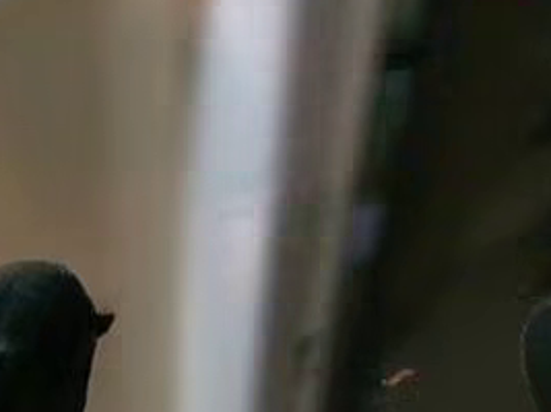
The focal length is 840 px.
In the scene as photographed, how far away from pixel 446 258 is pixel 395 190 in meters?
0.08

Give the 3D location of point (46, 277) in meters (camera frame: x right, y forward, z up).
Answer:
(-0.025, 0.091, -0.008)

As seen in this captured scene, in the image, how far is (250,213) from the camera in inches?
25.79

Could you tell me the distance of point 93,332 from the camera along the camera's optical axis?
104 mm

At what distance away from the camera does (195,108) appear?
0.61 metres

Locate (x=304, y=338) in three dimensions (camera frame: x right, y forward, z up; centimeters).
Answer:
(2.8, 82.6, -13.2)

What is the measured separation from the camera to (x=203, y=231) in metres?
0.67

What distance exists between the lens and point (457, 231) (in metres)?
0.79

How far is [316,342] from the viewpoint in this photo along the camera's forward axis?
839mm

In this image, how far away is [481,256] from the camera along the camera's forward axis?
0.79 metres

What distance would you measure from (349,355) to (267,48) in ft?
1.29

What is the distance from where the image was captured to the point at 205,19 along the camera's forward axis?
576 mm

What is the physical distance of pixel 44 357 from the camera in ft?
0.26

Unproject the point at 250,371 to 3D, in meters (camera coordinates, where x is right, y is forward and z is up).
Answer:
(-0.023, 0.746, -0.150)
